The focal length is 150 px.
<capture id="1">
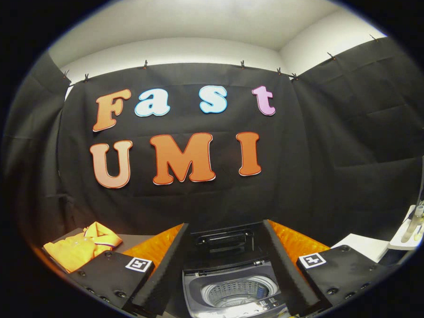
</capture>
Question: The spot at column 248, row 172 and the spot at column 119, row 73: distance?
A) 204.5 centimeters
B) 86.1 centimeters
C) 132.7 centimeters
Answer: C)

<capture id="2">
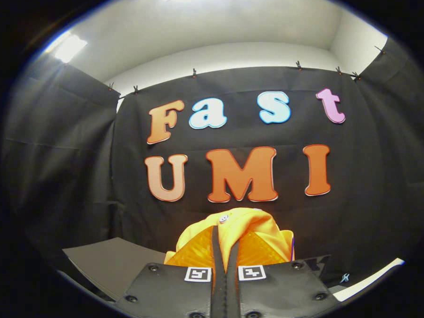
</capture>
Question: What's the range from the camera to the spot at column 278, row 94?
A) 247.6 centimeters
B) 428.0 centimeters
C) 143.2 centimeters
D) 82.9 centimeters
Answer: D)

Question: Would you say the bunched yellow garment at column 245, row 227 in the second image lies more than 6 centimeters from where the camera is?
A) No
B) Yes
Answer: B)

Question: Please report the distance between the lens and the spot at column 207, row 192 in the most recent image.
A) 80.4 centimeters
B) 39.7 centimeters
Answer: A)

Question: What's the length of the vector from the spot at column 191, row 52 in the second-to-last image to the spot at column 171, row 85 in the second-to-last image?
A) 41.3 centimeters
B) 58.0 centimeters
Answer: B)

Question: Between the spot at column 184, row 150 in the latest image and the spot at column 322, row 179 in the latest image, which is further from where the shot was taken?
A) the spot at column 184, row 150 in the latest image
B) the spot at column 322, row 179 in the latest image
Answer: A)

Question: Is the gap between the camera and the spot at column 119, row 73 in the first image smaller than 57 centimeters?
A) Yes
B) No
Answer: B)

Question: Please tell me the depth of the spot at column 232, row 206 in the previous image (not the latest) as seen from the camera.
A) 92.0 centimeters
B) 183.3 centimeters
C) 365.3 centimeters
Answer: A)

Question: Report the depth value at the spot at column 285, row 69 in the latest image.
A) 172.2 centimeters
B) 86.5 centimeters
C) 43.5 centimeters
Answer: B)

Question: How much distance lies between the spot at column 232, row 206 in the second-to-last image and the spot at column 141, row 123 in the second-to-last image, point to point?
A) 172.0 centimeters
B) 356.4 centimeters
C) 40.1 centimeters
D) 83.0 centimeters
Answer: D)

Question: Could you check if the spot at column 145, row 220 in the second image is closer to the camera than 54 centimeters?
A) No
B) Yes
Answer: A)

